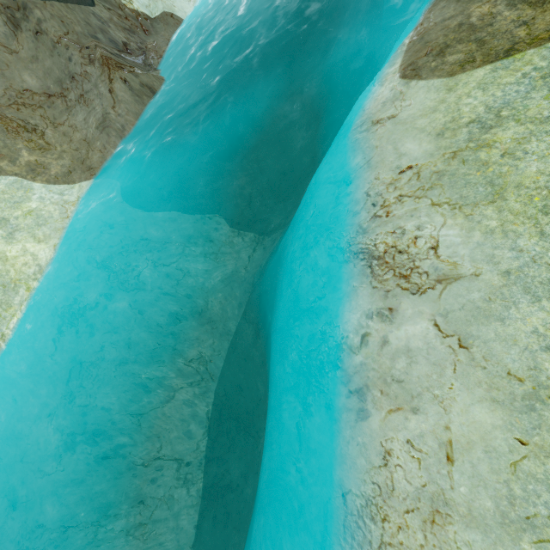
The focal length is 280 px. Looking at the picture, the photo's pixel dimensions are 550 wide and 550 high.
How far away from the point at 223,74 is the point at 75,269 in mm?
12594

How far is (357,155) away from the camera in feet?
20.4

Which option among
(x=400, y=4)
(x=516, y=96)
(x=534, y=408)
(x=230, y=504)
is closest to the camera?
(x=534, y=408)

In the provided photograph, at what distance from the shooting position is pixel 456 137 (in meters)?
4.92

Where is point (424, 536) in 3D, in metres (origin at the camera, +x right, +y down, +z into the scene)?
(1.78, 3.13, 3.29)

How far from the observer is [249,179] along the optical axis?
15.0 m

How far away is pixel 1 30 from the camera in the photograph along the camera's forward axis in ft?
41.3

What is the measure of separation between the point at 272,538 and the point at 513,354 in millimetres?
5152

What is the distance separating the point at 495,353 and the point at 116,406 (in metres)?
12.3

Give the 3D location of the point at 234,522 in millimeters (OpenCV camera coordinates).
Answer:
(-1476, 8935, 9945)

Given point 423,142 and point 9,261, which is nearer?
point 423,142

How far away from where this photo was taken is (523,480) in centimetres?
300

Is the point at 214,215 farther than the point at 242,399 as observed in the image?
Yes

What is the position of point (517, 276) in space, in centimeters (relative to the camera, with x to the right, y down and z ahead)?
(327, 2, 371)

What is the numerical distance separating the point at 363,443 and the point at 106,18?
20.5 meters

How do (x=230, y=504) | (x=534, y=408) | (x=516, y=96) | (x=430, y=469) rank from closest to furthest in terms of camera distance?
1. (x=534, y=408)
2. (x=430, y=469)
3. (x=516, y=96)
4. (x=230, y=504)

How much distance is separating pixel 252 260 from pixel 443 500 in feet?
34.2

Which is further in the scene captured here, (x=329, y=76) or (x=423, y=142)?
(x=329, y=76)

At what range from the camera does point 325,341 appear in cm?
527

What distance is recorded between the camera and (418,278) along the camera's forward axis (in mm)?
4387

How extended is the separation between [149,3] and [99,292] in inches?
624

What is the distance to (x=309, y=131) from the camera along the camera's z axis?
14219mm

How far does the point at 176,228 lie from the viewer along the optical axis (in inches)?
512
